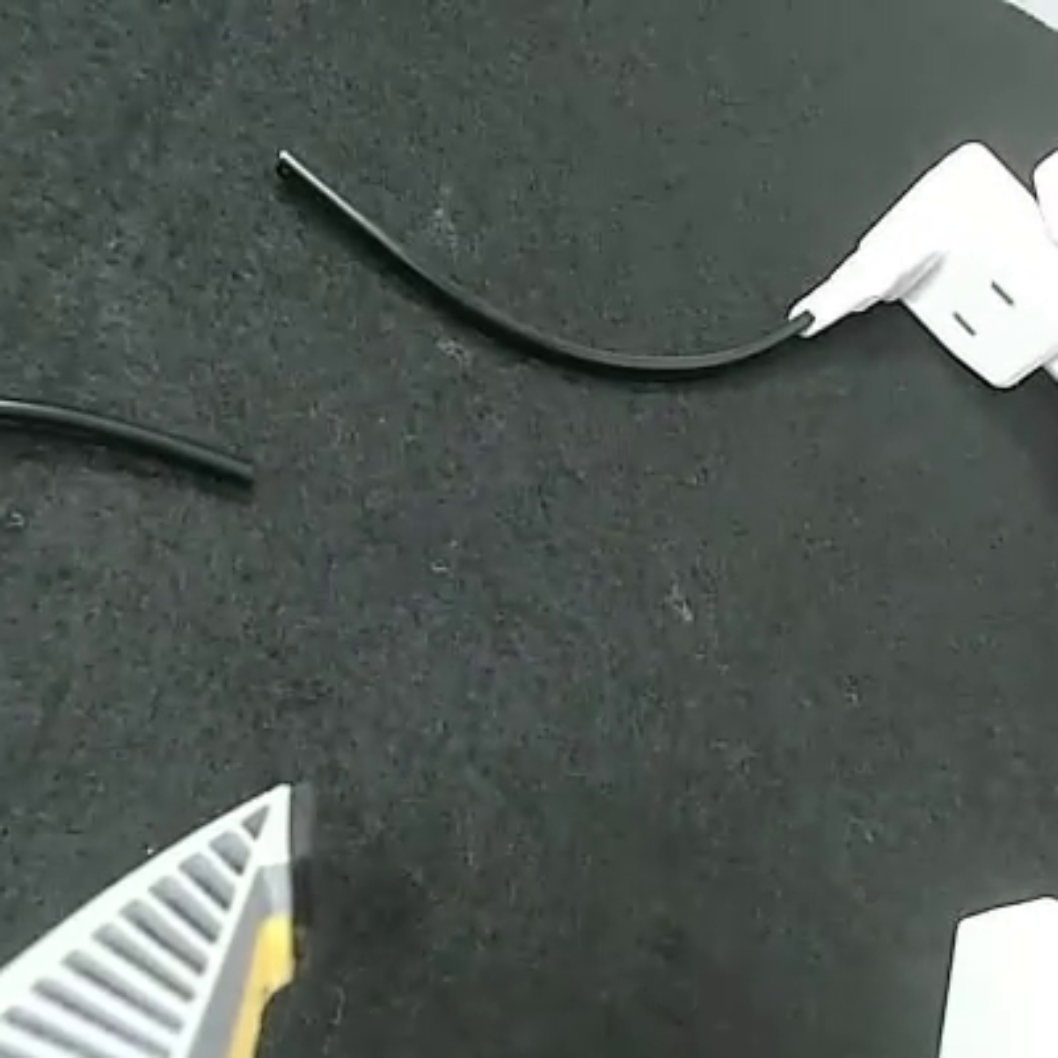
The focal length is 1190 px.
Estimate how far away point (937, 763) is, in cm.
22.6
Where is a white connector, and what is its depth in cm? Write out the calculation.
Location: (961, 251)
Endpoints: (879, 224), (1029, 373)
Size in pixels = sqrt((1029 - 879)^2 + (373 - 224)^2) = 211 px
True size ≈ 4.8 cm
Depth = focal length * true size / size in pixels = 1190 * 4.8 / 211 = 27.1 cm
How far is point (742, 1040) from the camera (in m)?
0.19
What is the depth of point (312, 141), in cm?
23.0
